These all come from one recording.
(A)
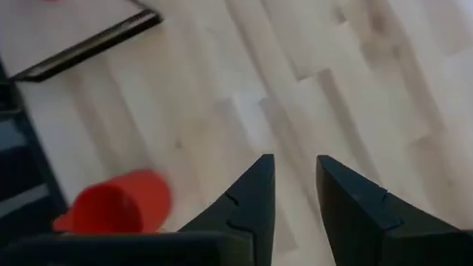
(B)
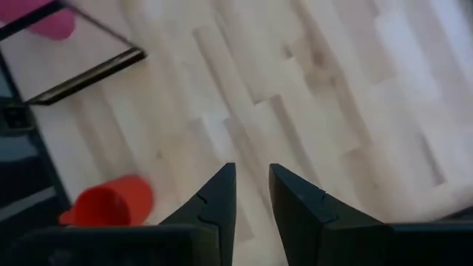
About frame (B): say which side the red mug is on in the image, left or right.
left

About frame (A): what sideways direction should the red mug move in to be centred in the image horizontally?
right

